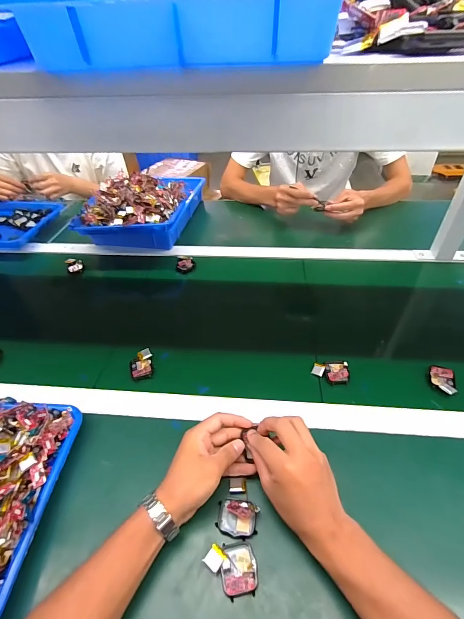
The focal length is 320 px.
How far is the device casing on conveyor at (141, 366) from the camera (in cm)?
56.0
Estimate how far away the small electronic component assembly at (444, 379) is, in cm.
51.5
